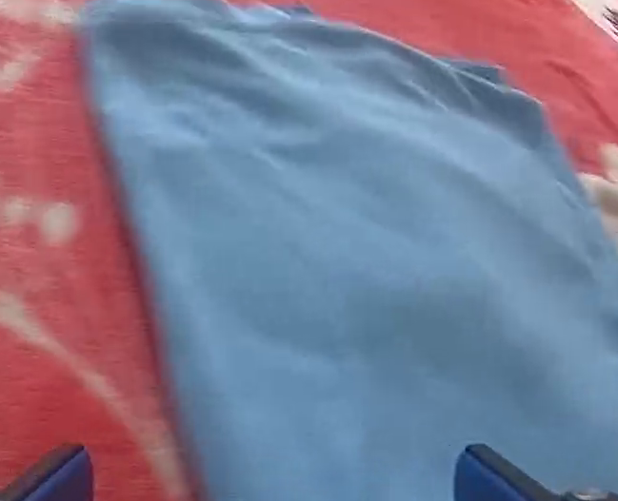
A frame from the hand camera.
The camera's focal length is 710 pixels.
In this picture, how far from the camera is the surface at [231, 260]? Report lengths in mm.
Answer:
about 221 mm
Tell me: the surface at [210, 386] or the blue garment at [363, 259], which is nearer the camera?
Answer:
the surface at [210, 386]
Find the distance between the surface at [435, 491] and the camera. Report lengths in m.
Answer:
about 0.203 m
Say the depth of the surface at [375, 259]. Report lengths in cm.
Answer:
about 24.3 cm
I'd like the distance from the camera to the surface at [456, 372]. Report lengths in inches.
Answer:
about 9.1 in
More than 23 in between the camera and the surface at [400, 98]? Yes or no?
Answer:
no
